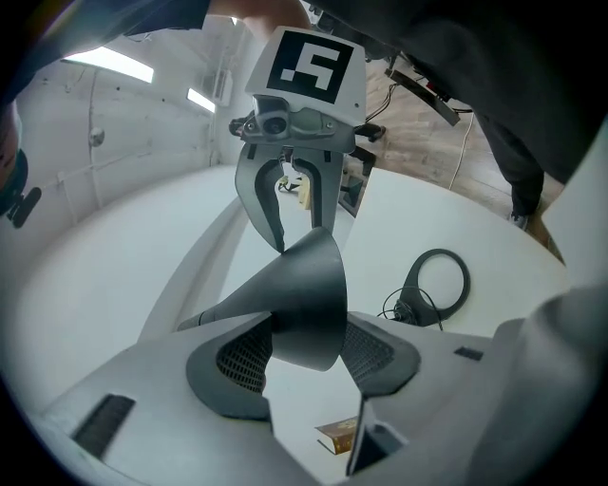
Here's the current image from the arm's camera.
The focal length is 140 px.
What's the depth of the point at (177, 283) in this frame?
about 45.6 centimetres
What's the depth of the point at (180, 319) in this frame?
about 43.4 centimetres
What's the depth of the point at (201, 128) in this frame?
about 247.7 centimetres
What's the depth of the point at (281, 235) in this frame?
about 14.7 centimetres
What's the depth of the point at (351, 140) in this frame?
about 11.5 centimetres
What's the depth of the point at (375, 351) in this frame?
about 6.4 centimetres
